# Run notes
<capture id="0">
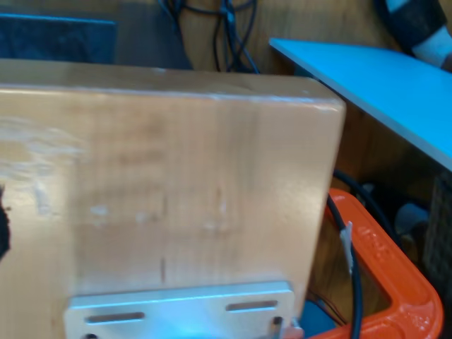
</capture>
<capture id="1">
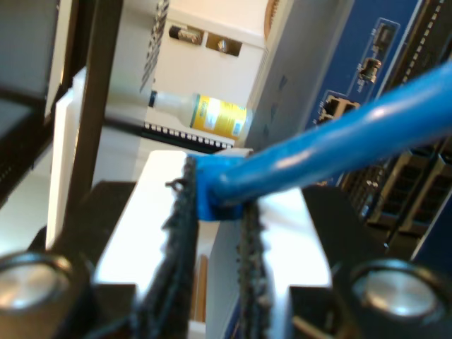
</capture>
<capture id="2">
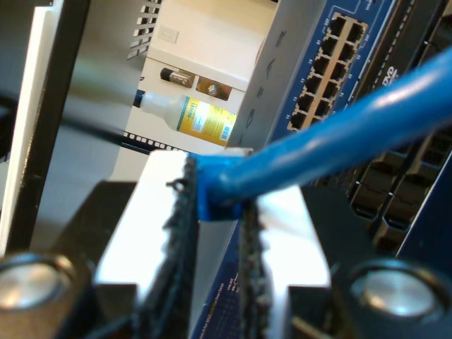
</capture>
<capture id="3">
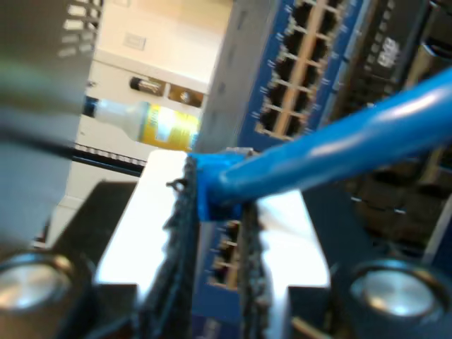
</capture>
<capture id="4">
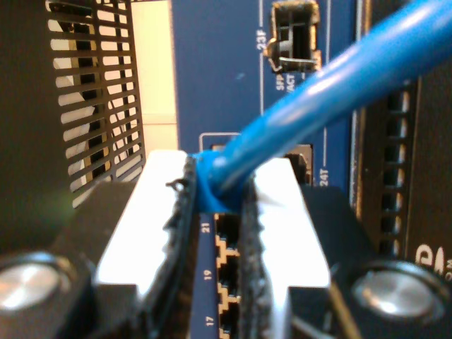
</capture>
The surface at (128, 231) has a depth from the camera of 75 mm.
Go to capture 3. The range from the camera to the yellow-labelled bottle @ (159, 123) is 706 mm.
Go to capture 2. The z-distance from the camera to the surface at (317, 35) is 310 mm.
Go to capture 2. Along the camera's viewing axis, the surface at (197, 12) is 2629 mm out.
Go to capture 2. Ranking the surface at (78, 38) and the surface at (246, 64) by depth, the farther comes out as the surface at (246, 64).
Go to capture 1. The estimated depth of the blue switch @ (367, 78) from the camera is 326 mm.
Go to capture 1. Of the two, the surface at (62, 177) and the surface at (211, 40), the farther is the surface at (211, 40).
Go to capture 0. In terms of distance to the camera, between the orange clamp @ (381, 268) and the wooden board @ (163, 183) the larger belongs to the orange clamp.
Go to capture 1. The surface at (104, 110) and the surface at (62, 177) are 66 mm apart.
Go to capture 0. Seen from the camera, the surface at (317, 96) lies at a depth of 219 mm.
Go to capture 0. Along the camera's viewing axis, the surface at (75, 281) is 232 mm out.
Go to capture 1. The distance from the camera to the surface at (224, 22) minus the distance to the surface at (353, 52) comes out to 2344 mm.
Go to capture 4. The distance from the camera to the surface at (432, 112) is 99 mm.
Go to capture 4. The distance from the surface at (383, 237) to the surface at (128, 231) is 65 mm.
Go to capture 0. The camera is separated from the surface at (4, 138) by 191 mm.
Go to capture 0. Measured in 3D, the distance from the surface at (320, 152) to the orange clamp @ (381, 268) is 121 mm.
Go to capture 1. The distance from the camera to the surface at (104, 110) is 329 mm.
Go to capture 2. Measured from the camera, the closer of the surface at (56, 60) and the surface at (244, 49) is the surface at (56, 60).
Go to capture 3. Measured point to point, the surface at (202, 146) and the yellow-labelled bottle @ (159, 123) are 341 mm apart.
